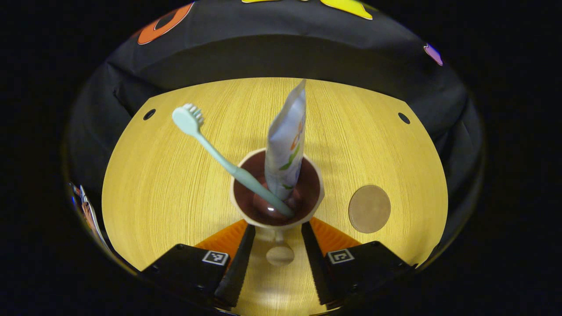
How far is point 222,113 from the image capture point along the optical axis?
29.3 cm

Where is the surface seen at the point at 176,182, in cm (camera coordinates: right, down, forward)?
(-19.0, 4.3, 20.6)

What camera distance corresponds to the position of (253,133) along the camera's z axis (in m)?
0.264

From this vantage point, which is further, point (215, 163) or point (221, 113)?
point (221, 113)

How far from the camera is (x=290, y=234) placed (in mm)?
174

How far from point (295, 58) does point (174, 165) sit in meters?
0.414

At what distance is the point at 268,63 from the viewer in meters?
0.301

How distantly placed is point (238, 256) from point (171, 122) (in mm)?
394

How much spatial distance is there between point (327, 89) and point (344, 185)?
0.323 m

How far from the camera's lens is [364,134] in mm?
266

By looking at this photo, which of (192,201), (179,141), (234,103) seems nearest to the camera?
(192,201)

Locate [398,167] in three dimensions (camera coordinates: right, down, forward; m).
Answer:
(0.262, 0.014, 0.225)

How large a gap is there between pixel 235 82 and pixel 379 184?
0.486 metres

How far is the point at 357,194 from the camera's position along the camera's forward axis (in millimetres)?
203

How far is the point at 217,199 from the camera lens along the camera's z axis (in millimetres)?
198

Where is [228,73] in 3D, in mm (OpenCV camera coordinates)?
(-155, -302, 327)

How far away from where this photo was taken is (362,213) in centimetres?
18.9

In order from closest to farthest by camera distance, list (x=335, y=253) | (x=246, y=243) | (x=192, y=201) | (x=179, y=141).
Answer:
1. (x=335, y=253)
2. (x=246, y=243)
3. (x=192, y=201)
4. (x=179, y=141)

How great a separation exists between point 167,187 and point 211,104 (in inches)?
10.06

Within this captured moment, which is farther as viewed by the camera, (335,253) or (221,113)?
(221,113)

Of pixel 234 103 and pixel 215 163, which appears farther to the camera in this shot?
pixel 234 103

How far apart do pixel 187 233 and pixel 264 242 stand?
5.11 inches

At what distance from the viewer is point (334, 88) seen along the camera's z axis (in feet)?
1.159
